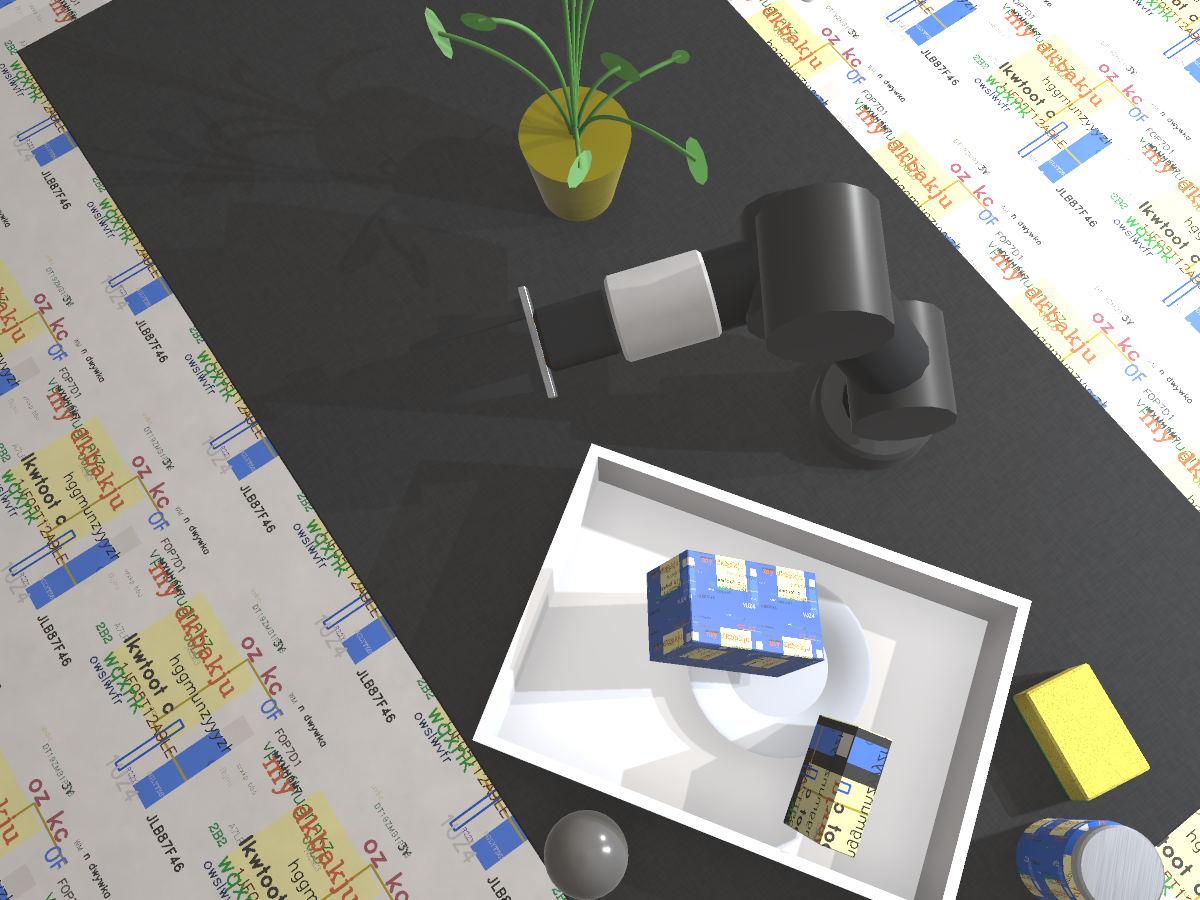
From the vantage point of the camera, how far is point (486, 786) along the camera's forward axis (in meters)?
1.509

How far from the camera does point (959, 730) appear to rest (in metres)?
0.894

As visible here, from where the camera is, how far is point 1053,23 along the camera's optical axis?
6.262 ft

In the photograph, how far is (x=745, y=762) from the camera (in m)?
0.889

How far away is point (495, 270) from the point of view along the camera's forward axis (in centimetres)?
103.7

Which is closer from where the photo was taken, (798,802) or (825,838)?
(825,838)

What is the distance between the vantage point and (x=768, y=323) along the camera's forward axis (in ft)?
2.309

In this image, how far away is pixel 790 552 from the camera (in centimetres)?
94.4

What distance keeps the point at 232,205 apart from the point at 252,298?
10.7 centimetres

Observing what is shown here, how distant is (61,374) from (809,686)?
1360 millimetres

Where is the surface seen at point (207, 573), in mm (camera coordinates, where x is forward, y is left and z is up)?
(1608, 594, -187)

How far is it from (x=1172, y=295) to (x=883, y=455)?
1.085 m

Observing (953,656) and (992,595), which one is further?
(953,656)

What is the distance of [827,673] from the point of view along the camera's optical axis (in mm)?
907

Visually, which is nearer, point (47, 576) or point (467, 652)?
point (467, 652)

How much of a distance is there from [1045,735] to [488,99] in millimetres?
799

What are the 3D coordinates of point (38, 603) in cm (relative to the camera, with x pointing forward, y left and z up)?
(159.6, 84.3, -23.1)
